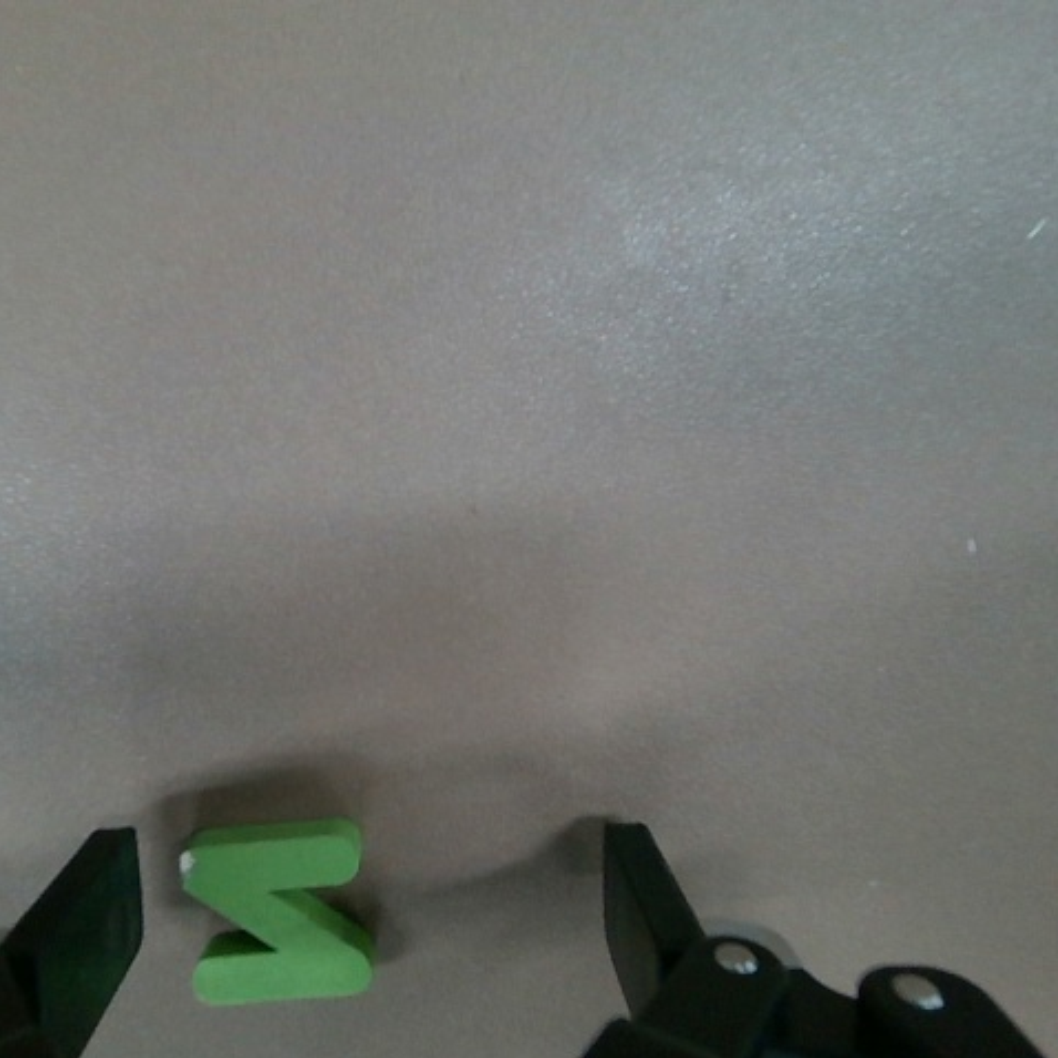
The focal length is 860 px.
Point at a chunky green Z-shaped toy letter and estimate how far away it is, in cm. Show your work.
Position in the image: (279, 908)
Edges: (270, 824), (283, 999)
Size in the image = √((283 − 270)² + (999 − 824)²) = 175 px
Actual size ≈ 3.1 cm
Depth = focal length × actual size / size in the image = 860 × 3.1 / 175 = 15.2 cm
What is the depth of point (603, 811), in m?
0.151
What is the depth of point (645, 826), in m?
0.145
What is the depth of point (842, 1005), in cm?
10.4
